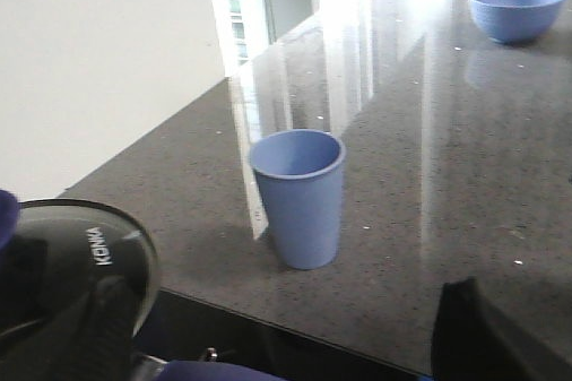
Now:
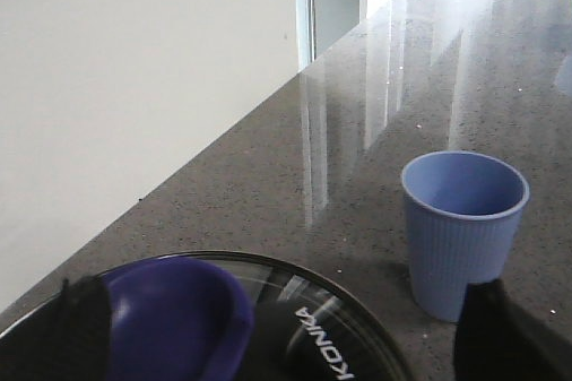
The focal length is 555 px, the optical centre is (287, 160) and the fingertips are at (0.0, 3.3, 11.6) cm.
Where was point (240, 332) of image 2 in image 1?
[8, 226]
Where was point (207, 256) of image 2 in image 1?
[47, 202]
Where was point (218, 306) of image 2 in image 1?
[0, 214]
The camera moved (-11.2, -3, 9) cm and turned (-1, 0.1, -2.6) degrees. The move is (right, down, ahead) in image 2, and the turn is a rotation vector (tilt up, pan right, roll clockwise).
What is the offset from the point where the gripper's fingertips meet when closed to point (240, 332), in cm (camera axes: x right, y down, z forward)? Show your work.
Match in image 1: (8, 226)
Lens distortion: small
Without the rotation = (8, 226) rotated by (1, -0.1, 2.6) degrees = (5, 204)
Parallax in x = 5 - 240 = -235 px
Pixels from centre = 5 - 287 = -282 px
Depth = (focal length * move right - pixels from centre * move ahead) / parallax = (555 * (-11.2) - (-282) * 9) / (-235) = (-6216 - (-2538)) / (-235) = -3678 / (-235) = 15.7 cm
Right of the camera = (x - centre x) * depth / focal length = (240 - 287) * 15.7 / 555 = -1.3 cm
Down from the camera = (y - centre y) * depth / focal length = (332 - 160) * 15.7 / 555 = 4.9 cm
From the fingertips = (right, down, depth) - fingertips = (-1.3, 4.9, 15.7) - (0.0, 3.3, 11.6) = (-1.3, 1.6, 4.1) cm
Would the fingertips close on that exact spot? no
